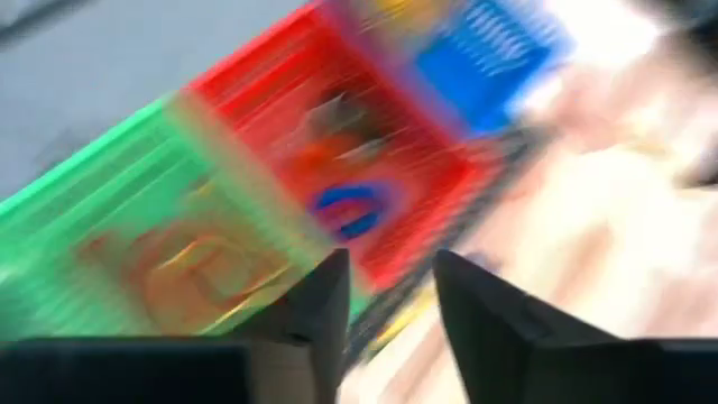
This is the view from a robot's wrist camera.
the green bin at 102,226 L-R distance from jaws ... 164 millimeters left
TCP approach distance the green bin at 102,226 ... 98 millimeters
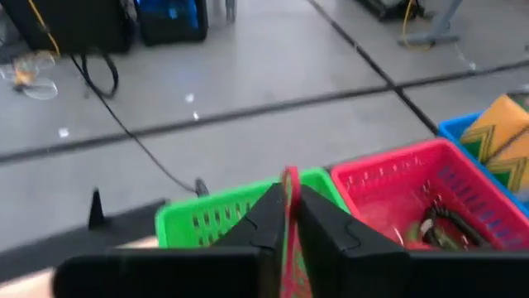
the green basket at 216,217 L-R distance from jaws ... 44 millimeters left
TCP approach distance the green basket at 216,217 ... 55 millimeters
